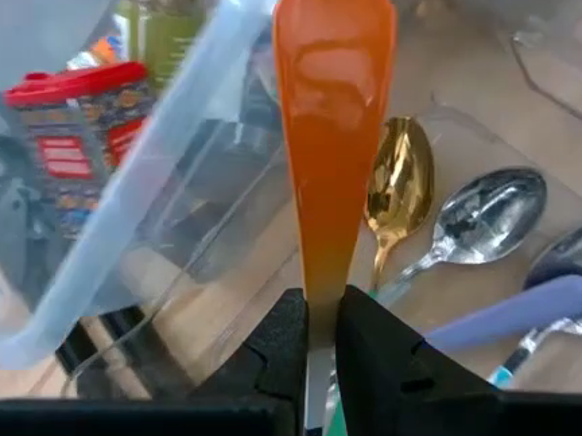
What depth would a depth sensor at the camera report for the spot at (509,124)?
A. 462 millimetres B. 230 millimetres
B
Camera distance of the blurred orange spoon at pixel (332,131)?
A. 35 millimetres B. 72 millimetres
B
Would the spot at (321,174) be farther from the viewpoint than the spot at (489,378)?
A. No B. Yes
A
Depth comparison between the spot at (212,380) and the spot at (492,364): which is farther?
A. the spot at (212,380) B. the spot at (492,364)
B
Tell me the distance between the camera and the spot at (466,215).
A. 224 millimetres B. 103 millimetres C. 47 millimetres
A
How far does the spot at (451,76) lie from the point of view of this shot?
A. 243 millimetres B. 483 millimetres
A
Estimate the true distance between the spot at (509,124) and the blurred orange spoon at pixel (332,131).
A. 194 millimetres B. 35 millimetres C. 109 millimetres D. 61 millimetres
A
